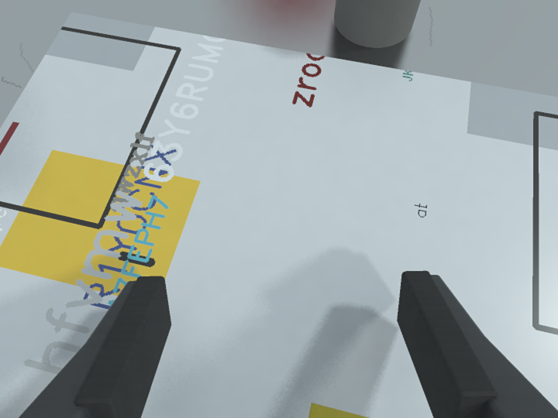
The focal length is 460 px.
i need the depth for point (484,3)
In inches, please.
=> 6.8 inches
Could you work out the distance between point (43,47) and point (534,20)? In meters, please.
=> 0.180 meters
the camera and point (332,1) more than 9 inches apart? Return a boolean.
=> false
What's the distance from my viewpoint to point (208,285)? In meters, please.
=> 0.126 meters
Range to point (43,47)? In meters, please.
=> 0.165 meters
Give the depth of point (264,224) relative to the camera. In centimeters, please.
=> 13.4 centimeters
